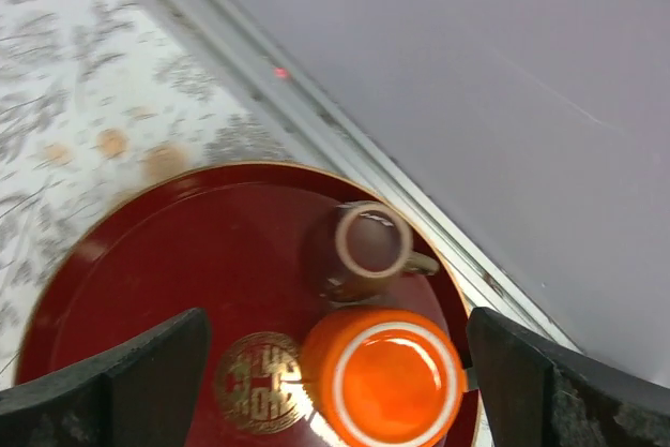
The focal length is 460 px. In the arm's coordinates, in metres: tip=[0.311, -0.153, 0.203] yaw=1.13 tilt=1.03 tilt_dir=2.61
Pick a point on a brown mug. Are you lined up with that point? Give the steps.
Brown mug: at (360, 255)
Going straight down, the gripper lands at: (302, 324)
Offset right in the picture: about 0.026 m
Offset up in the picture: about 0.037 m
Picture right, in the arm's axes = (cos(yaw), sin(yaw)) = (cos(1.13), sin(1.13)) = (0.427, 0.904)
Picture up, in the arm's axes = (-sin(yaw), cos(yaw)) = (-0.904, 0.427)
Move = offset right * picture right + offset up * picture up = 0.026 * (0.427, 0.904) + 0.037 * (-0.904, 0.427) = (-0.022, 0.039) m
Target = tip + move = (0.311, -0.153) + (-0.022, 0.039) = (0.289, -0.114) m
Distance to move = sqrt((-0.022)^2 + 0.039^2) = 0.045 m
Lined up (within 0.02 m)? 0.045 >= 0.02, so no
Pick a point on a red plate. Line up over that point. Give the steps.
Red plate: at (195, 248)
Going straight down, the gripper lands at: (302, 324)
Offset right in the picture: about -0.076 m
Offset up in the picture: about 0.053 m
Picture right, in the arm's axes = (cos(yaw), sin(yaw)) = (cos(1.13), sin(1.13)) = (0.427, 0.904)
Picture up, in the arm's axes = (-sin(yaw), cos(yaw)) = (-0.904, 0.427)
Move = offset right * picture right + offset up * picture up = -0.076 * (0.427, 0.904) + 0.053 * (-0.904, 0.427) = (-0.080, -0.046) m
Target = tip + move = (0.311, -0.153) + (-0.080, -0.046) = (0.231, -0.199) m
Distance to move = sqrt((-0.080)^2 + (-0.046)^2) = 0.092 m
Lined up before moving (within 0.02 m)? 0.092 >= 0.02, so no
